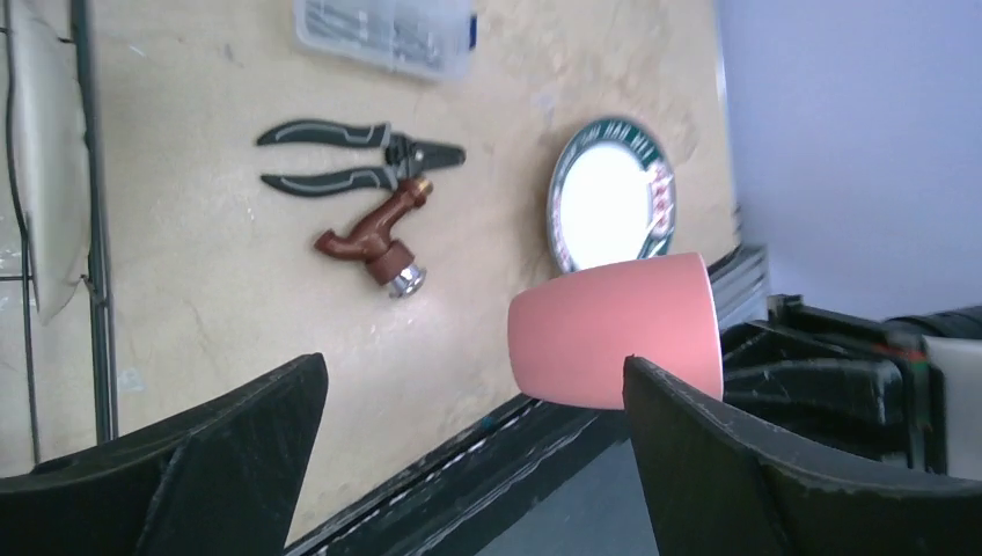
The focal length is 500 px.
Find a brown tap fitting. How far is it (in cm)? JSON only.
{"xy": [369, 246], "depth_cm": 39.9}
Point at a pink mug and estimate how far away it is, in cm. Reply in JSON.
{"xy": [632, 307], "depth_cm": 24.3}
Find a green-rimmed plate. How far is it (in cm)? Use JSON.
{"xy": [612, 188], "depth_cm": 56.0}
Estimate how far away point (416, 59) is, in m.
0.40
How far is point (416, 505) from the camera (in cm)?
47.3
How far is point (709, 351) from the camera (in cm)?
22.9
